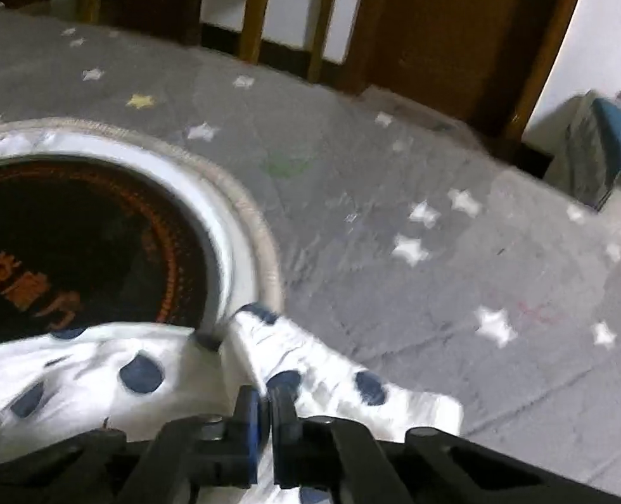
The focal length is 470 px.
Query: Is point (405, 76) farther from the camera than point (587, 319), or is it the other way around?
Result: The farther one is point (405, 76).
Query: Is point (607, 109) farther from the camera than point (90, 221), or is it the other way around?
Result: The farther one is point (607, 109).
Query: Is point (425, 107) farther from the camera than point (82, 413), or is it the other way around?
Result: The farther one is point (425, 107).
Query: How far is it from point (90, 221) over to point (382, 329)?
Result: Best guess: 17.6 cm.
